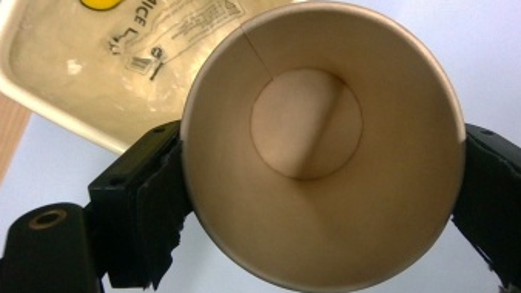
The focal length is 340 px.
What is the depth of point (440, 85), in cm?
8.4
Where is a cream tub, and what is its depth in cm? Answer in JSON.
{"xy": [153, 37], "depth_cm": 31.7}
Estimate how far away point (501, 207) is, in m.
0.074
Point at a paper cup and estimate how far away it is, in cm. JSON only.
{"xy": [322, 145], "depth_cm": 16.3}
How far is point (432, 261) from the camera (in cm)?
32.0
